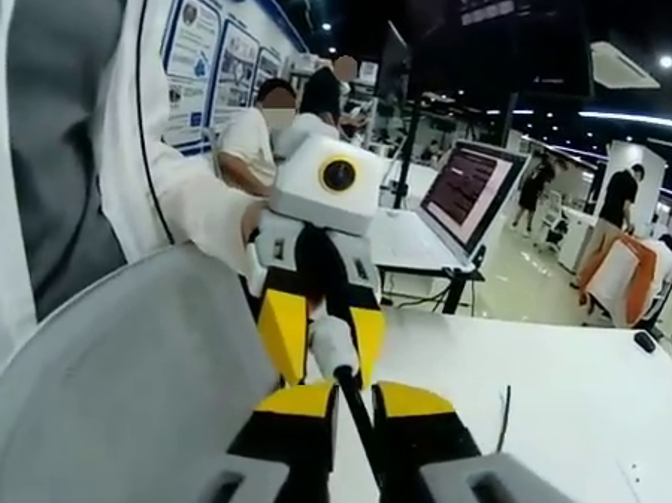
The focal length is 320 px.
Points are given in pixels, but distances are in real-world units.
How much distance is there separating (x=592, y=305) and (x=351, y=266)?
2.90 m

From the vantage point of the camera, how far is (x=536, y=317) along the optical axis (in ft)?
7.03

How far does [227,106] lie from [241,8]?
1032 millimetres

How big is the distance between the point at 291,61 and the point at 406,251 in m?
4.59

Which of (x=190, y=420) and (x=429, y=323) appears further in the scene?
(x=429, y=323)

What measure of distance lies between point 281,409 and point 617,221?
3.62 metres

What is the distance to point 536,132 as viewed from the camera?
4.29 metres

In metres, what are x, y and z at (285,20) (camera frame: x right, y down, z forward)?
(-0.728, -3.049, 3.316)

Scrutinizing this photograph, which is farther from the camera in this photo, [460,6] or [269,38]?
[269,38]

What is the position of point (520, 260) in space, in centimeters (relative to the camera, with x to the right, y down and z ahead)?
(222.1, 12.2, 334.1)

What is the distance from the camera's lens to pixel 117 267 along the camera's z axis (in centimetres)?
23.8

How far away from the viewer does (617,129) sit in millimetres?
3522

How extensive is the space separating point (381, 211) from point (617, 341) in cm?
82.9

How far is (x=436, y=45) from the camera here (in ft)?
2.17

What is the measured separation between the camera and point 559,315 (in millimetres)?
2182

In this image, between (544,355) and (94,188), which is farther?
(544,355)

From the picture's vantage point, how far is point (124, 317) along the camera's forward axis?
22.1 cm

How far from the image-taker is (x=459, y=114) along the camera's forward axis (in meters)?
3.89

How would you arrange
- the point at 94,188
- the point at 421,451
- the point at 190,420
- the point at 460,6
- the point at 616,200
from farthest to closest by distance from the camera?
the point at 616,200, the point at 460,6, the point at 190,420, the point at 94,188, the point at 421,451

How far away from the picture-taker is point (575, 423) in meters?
0.38

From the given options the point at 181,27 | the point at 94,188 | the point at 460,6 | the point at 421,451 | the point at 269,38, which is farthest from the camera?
the point at 269,38

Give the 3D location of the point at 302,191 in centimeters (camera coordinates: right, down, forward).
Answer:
(-2.4, -4.2, 21.9)
